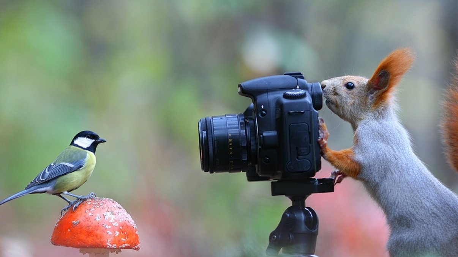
I'm curious how wide the black dslr camera is. Use metres. -> 0.13 metres
I'm curious how wide the camera lens is. Use metres. -> 0.06 metres
what's the real distance the camera lens at (223, 143) to the red mushroom cap at (96, 227)
Use metres. -> 0.16 metres
Give the true size of the red mushroom cap along its longest axis. Use metres. -> 0.07 metres
